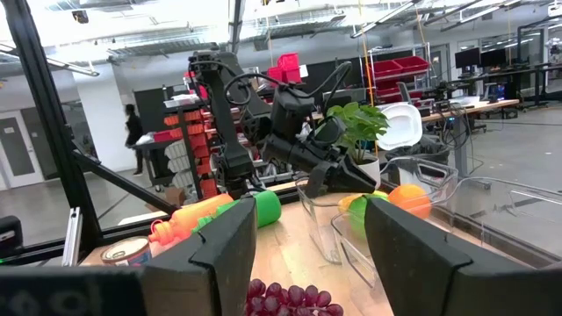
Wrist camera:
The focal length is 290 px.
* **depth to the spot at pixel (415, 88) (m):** 3.76
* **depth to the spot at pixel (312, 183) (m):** 0.44
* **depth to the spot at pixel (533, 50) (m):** 4.84
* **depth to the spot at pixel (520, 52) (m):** 4.86
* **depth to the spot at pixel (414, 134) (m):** 2.23
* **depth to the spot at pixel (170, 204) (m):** 0.71
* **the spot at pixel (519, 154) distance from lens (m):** 3.34
